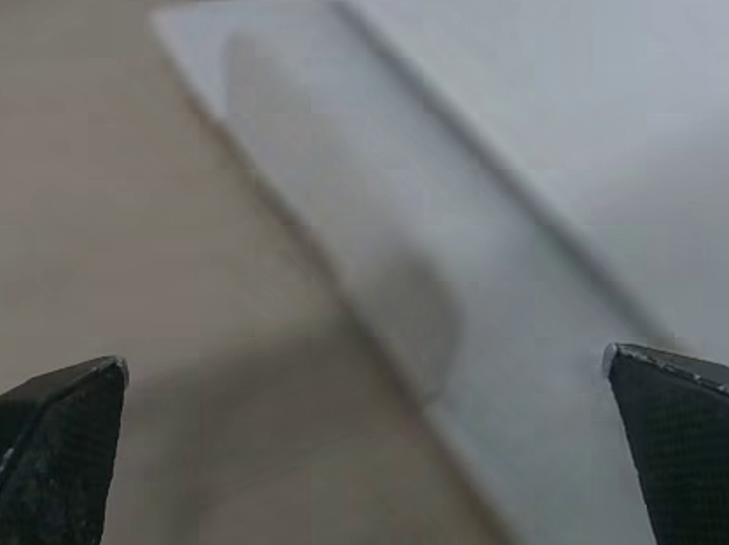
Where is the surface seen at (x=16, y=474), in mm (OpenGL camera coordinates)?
(-33, -19, -62)

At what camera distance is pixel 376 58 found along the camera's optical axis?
0.185m

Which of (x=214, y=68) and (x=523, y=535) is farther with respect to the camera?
(x=214, y=68)

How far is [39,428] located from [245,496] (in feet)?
0.189

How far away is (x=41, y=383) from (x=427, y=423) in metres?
0.074

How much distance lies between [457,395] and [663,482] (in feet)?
0.167

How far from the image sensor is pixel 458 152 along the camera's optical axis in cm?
16.5

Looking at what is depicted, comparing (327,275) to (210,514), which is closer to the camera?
(210,514)

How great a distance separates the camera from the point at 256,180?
165mm

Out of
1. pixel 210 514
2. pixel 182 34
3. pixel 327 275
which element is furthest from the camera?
pixel 182 34

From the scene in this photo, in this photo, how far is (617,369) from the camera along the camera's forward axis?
102 mm

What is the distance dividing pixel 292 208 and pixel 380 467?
6.4 centimetres

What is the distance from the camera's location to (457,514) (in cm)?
12.1

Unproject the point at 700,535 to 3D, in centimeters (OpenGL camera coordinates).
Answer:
(3.8, -3.0, -7.9)

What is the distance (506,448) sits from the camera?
12.8 centimetres

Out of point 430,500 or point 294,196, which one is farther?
point 294,196

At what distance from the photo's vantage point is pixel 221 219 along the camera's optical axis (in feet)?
0.521

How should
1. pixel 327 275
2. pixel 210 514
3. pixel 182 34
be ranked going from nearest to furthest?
1. pixel 210 514
2. pixel 327 275
3. pixel 182 34

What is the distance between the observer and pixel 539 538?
4.65 inches

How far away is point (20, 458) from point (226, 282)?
87 mm

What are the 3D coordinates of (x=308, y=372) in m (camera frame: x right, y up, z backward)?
(-0.011, -0.020, -0.137)

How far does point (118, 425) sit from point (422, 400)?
61mm

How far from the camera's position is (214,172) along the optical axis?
166 mm
